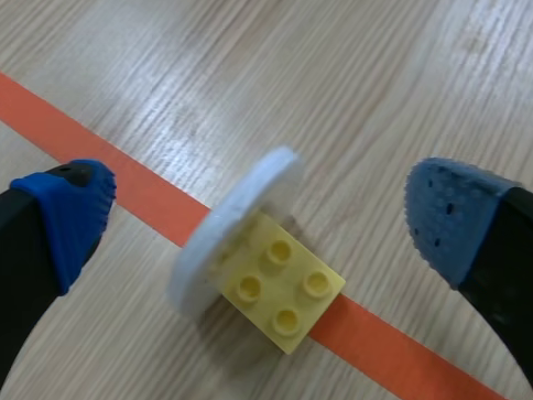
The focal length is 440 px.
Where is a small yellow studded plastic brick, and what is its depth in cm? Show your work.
Location: (278, 283)
Edges: (246, 314), (303, 246)
Size in pixels = √((303 - 246)² + (314 - 246)²) = 89 px
Actual size ≈ 3.3 cm
Depth = focal length × actual size / size in pixels = 440 × 3.3 / 89 = 16.3 cm
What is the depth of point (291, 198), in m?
0.186
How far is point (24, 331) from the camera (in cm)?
8.9
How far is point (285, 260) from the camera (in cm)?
16.2
